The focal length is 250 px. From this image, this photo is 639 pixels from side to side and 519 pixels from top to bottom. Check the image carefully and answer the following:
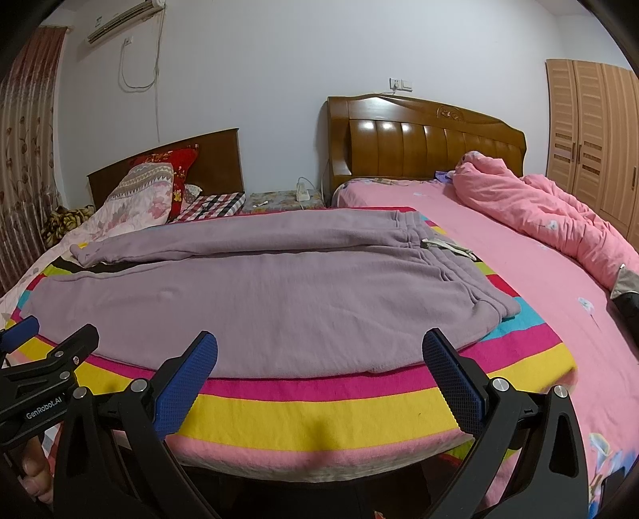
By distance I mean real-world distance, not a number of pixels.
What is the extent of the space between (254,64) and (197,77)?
0.410 metres

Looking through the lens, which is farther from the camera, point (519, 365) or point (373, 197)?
point (373, 197)

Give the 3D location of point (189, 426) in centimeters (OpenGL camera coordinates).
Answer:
(-10.8, -13.2, -14.9)

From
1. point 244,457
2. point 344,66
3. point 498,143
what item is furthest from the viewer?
point 498,143

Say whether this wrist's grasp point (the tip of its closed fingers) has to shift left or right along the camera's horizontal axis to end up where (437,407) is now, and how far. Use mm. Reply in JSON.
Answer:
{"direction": "right", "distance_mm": 94}

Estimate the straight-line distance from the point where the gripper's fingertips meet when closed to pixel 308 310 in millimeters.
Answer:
145

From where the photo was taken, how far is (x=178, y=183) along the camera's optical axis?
4.109ft

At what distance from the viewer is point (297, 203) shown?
1388 mm

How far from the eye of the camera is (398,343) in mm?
220

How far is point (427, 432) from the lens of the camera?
144mm

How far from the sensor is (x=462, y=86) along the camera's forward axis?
134.2 cm

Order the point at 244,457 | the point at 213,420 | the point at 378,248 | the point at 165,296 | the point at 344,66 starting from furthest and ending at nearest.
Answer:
the point at 344,66 > the point at 378,248 > the point at 165,296 > the point at 213,420 > the point at 244,457

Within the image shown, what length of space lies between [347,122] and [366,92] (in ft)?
1.060

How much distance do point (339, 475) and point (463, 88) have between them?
89.73 inches

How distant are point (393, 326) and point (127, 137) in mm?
2165

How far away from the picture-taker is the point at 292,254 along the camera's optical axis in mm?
388

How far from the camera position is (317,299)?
290 millimetres

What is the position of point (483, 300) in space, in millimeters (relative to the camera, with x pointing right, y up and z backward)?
(195, -42, -252)

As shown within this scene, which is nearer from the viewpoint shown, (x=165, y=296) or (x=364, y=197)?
(x=165, y=296)

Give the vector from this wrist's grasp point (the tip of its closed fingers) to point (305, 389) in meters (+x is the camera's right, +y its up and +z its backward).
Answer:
(-0.014, -0.067, -0.061)

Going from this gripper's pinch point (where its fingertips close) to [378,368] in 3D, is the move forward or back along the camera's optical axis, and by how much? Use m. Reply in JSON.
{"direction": "forward", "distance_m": 0.068}

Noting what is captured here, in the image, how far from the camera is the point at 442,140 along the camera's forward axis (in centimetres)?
142.7

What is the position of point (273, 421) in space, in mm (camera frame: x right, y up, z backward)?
(-37, -121, -162)

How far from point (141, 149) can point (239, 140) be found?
2.707 feet

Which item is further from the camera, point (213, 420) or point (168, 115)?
point (168, 115)

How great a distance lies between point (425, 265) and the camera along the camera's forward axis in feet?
1.083

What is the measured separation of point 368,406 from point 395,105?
1.745 meters
